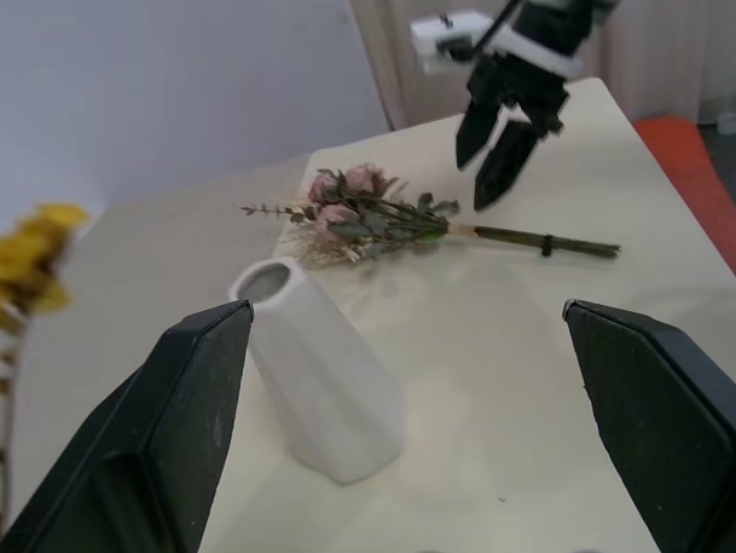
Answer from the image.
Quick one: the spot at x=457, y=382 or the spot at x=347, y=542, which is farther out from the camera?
the spot at x=457, y=382

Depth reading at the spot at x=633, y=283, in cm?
35.2cm

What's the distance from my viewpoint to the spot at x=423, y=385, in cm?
34.8cm

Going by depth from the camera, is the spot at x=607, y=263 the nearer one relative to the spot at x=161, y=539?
nope

